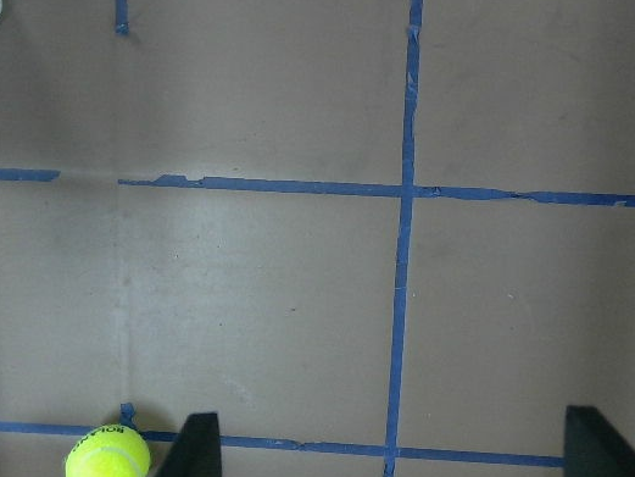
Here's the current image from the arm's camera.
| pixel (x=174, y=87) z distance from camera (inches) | 19 |
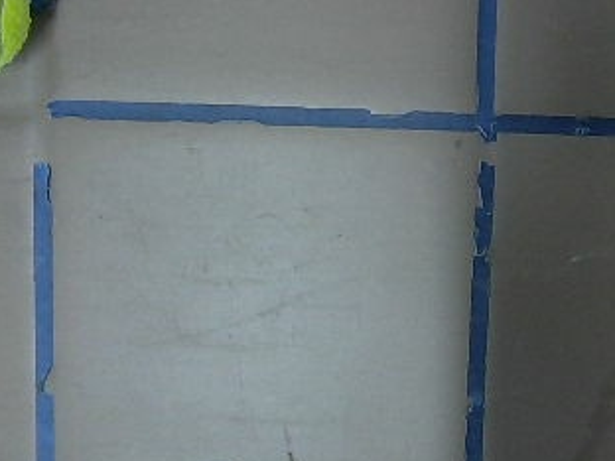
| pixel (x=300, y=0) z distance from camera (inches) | 19 |
